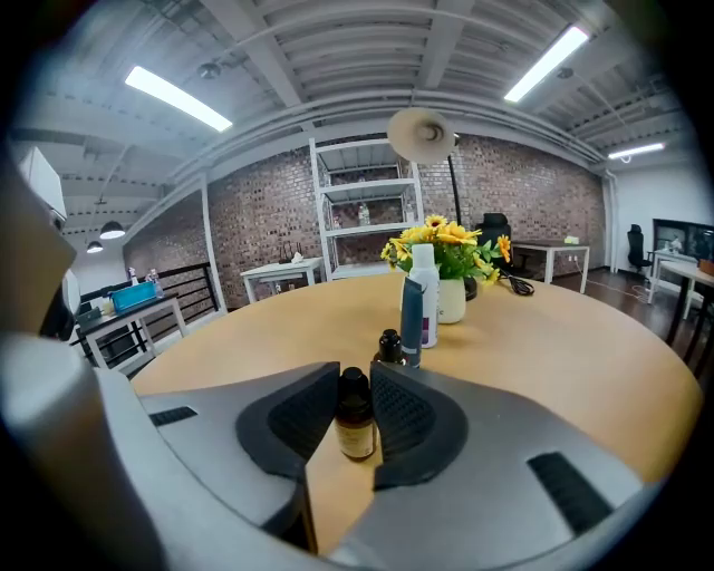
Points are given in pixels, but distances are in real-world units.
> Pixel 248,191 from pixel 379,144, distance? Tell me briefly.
2.11 m or so.
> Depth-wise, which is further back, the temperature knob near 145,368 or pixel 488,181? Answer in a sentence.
I can't tell, because I don't see any temperature knob.
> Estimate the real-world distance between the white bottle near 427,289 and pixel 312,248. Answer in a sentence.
I'd say 2.31 m.
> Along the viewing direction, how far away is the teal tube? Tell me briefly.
Looks like 0.15 m.
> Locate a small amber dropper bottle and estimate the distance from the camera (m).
355,419, 0.10 m
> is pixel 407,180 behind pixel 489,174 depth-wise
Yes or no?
No.
